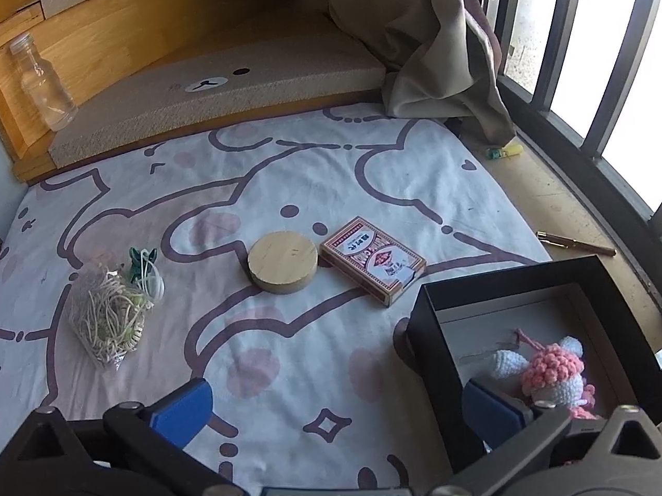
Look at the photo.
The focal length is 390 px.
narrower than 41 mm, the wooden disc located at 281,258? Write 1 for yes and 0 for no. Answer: 0
